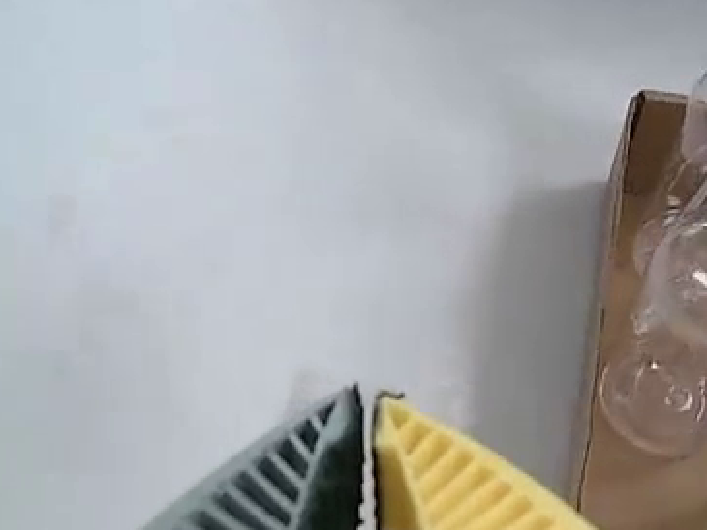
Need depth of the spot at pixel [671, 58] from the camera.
Maybe 36.2 cm.
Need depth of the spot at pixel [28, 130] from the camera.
Maybe 35.3 cm.
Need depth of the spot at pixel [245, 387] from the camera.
Maybe 29.4 cm.
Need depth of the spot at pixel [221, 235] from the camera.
Maybe 32.5 cm.
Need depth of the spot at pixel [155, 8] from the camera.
Maybe 38.5 cm.
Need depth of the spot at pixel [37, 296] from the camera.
Maybe 31.4 cm.
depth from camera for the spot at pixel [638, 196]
Looks like 32.0 cm.
